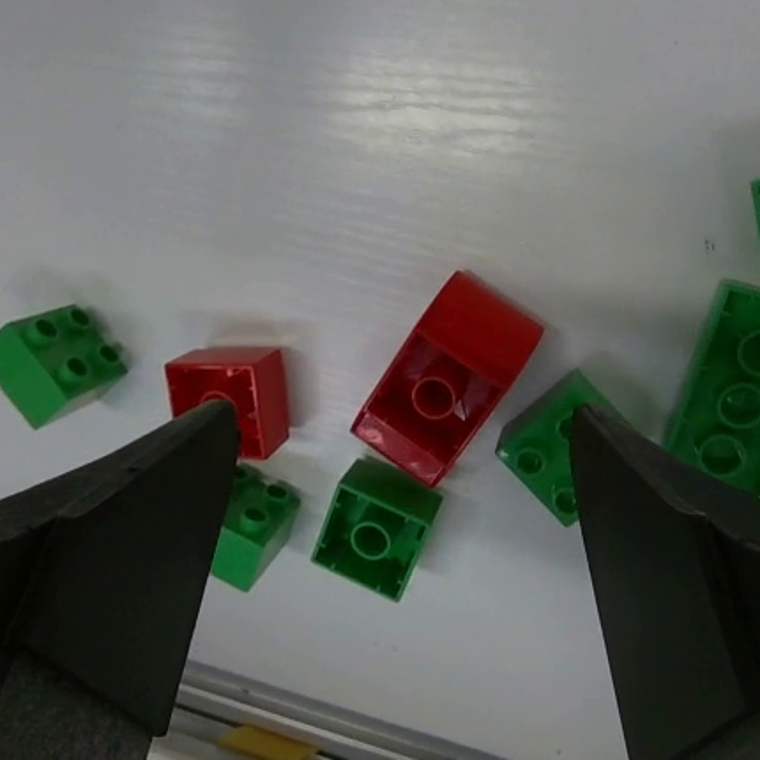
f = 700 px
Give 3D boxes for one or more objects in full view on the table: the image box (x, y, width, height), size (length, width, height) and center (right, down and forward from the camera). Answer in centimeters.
1. red toy brick: [352, 272, 192, 214], [5.7, 3.2, 2.3], [2.0, -0.1, 20.7] cm
2. green toy brick: [313, 460, 129, 141], [3.5, 3.2, 2.3], [0.0, 4.6, 23.0] cm

